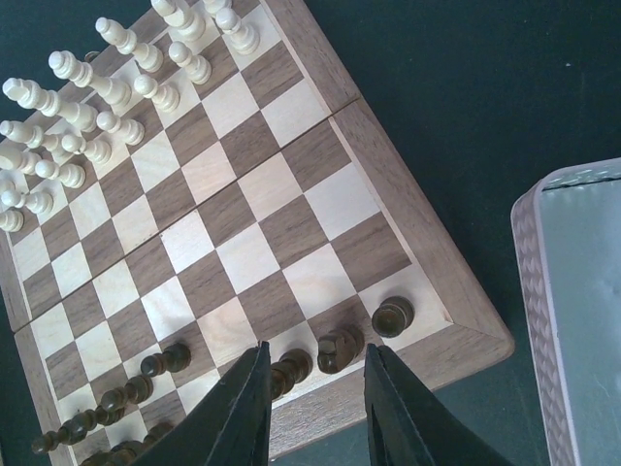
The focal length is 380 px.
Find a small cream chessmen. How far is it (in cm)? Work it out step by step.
Pixel: (149, 57)
Edge pixels: (121, 54), (135, 34)
Size in pixels = sqrt((135 - 121)^2 + (54 - 34)^2) = 24 px
Physical size: about 1.4 cm
Depth = focal length * physical size / size in pixels = 380 * 1.4 / 24 = 22.2 cm
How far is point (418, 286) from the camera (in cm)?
18.0
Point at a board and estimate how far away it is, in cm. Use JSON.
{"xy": [268, 216], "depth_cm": 20.9}
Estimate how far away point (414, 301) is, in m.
0.180
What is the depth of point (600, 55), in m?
0.185
